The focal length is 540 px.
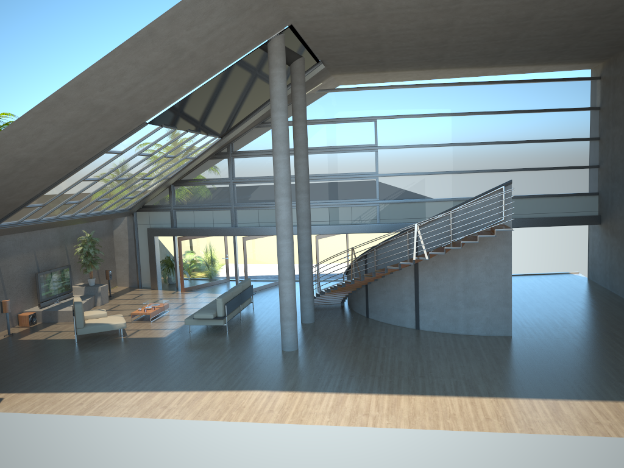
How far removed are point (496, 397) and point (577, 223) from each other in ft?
34.2

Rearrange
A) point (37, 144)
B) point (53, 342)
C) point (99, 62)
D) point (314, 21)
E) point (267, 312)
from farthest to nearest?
1. point (267, 312)
2. point (53, 342)
3. point (314, 21)
4. point (37, 144)
5. point (99, 62)

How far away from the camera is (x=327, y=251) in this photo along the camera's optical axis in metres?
18.4

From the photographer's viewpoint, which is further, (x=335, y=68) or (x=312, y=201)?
(x=312, y=201)

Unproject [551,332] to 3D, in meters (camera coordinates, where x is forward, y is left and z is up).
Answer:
(12.80, -5.68, -2.33)

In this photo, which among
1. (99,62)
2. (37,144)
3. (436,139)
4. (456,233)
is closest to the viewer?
(99,62)

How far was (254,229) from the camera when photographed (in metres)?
18.3

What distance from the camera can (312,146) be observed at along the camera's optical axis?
17939 millimetres

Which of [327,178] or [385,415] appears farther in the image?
[327,178]

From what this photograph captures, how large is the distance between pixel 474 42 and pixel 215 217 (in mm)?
10135

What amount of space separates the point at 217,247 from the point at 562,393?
13792 mm

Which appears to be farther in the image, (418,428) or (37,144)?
(37,144)

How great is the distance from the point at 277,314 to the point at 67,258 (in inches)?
297

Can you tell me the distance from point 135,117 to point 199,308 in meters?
7.02

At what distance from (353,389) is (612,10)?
374 inches

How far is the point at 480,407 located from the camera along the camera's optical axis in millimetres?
8869

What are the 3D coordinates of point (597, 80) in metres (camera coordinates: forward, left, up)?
(17.60, -9.30, 4.99)

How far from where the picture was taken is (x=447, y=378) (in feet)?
33.4

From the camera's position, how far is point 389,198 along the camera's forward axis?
17.8 metres

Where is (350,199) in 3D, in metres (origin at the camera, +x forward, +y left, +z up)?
(17.93, -1.28, 1.14)

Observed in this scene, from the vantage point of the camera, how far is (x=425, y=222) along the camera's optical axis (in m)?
11.7

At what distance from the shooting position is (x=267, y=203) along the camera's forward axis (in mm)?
18426

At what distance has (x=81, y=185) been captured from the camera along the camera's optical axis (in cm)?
1383
